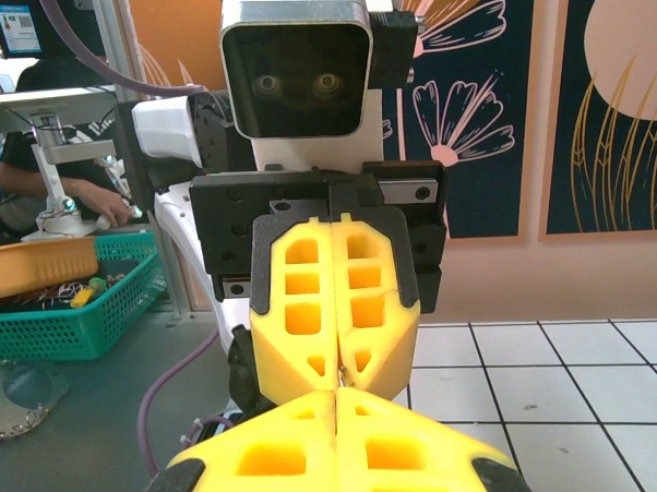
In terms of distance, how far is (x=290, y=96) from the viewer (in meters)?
0.130

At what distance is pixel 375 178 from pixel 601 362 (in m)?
0.527

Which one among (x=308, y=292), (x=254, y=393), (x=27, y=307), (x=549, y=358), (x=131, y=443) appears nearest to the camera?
(x=308, y=292)

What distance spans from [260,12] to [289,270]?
0.234 ft

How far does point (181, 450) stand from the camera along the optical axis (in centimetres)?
47.8

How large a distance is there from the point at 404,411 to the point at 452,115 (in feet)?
2.020

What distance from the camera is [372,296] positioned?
0.420 feet

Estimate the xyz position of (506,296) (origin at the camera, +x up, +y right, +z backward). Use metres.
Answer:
(-0.083, 0.294, -0.708)

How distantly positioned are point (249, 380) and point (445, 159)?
1.446 ft

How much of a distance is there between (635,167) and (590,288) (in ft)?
0.638

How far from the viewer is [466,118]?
62.7cm

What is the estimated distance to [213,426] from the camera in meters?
0.507

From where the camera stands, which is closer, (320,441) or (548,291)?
(320,441)

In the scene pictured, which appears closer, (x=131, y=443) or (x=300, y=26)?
(x=300, y=26)

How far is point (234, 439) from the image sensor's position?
6.9 centimetres

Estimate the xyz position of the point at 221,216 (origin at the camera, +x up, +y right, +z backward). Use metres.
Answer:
(0.011, -0.041, -0.164)

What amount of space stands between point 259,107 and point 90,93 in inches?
30.78

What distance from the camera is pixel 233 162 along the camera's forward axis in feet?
0.893

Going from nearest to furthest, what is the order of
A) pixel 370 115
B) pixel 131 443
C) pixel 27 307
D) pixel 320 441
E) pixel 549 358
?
1. pixel 320 441
2. pixel 370 115
3. pixel 131 443
4. pixel 549 358
5. pixel 27 307

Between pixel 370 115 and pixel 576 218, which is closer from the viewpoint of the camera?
pixel 370 115

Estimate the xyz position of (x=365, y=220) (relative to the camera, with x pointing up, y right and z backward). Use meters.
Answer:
(0.008, 0.012, -0.145)

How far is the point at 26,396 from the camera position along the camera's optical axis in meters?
0.576

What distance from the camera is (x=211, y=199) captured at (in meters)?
0.159
